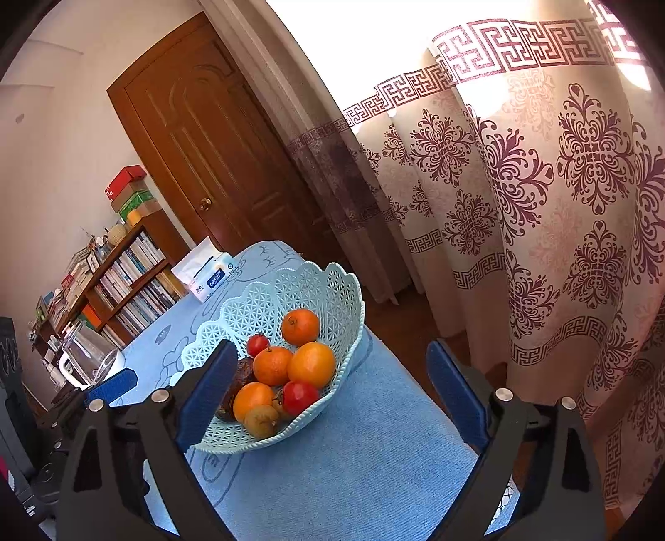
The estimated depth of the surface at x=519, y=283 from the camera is 23.6 centimetres.
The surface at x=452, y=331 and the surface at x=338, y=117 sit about 87.3 centimetres from each other.
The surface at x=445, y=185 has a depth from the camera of 39.3 centimetres.
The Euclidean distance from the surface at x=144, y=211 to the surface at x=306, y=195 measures 93.9 centimetres.
